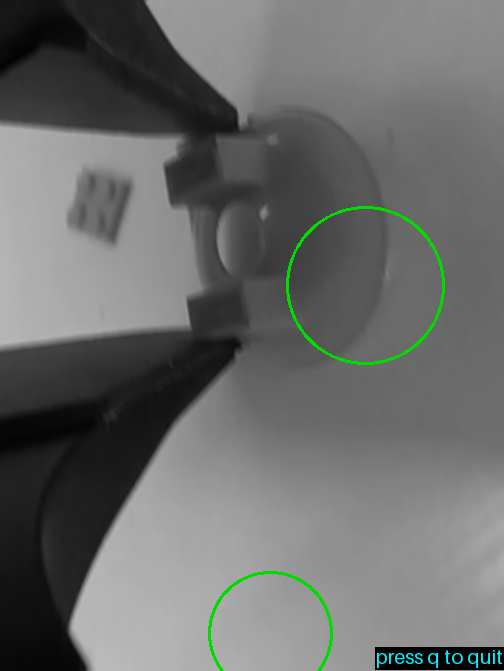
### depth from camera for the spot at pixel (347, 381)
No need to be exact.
5 inches

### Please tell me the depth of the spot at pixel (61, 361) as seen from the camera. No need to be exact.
4 inches

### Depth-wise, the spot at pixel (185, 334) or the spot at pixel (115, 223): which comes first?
the spot at pixel (185, 334)

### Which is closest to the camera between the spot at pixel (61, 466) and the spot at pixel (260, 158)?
the spot at pixel (61, 466)

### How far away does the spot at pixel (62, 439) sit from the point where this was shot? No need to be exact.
3 inches

